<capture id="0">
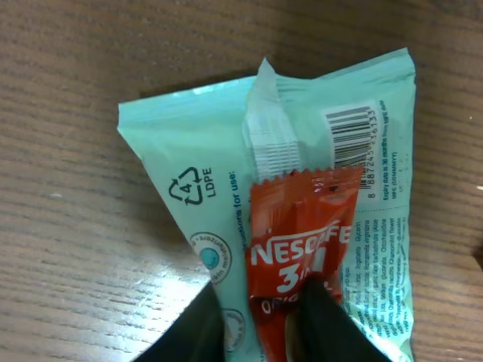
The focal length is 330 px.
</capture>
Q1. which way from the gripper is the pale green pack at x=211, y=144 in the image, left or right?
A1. left

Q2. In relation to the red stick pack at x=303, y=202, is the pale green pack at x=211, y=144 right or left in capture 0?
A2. left

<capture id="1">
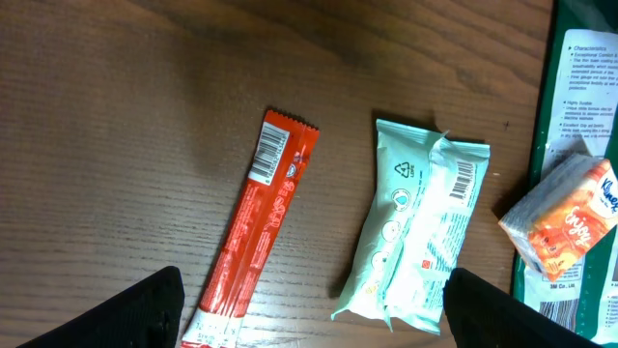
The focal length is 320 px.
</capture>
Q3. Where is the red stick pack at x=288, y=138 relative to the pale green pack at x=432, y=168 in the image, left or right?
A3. left

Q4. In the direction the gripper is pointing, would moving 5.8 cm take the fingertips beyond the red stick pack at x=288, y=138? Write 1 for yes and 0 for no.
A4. 0

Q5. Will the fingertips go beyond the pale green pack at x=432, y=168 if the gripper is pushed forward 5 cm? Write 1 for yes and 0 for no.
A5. 0

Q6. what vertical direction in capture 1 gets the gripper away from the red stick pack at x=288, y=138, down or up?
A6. down

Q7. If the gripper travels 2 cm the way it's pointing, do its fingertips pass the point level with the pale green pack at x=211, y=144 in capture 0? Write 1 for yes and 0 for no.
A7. 1

